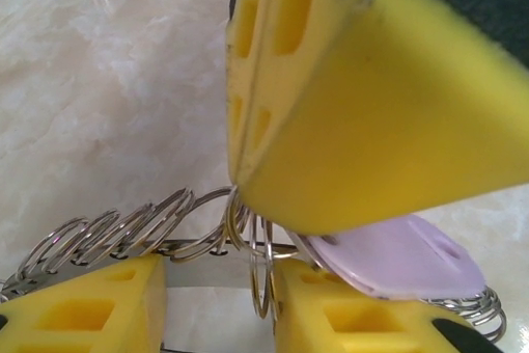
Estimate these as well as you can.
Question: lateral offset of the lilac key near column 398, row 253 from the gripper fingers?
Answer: Right by 0.03 m

